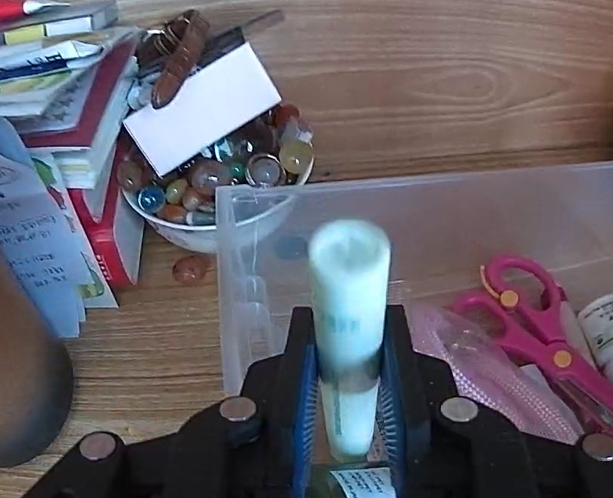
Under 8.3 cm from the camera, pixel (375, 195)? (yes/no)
no
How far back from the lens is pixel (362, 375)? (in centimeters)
Maybe 11 cm.
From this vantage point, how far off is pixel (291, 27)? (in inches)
Pixel (291, 27) sits about 10 in away.
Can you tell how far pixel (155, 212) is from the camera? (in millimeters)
228 mm, roughly.
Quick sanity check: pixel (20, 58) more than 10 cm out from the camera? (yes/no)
yes
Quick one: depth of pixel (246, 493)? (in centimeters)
Somewhere near 7 cm.
